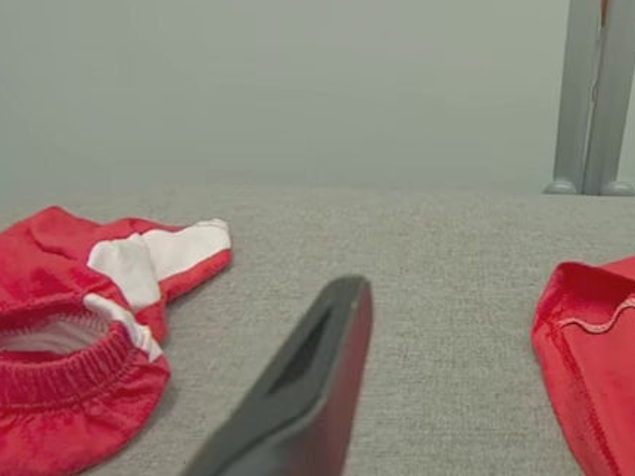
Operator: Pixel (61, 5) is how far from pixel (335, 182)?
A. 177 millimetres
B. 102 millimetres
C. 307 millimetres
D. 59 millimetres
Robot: C
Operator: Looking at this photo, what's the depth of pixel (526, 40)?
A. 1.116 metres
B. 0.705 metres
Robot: B
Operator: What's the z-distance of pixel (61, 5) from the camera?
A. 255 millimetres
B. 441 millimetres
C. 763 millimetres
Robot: C
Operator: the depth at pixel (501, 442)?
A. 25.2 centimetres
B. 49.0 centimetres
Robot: A
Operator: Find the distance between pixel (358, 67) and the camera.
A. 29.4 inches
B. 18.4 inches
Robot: A
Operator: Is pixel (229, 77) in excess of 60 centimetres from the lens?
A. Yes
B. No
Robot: A
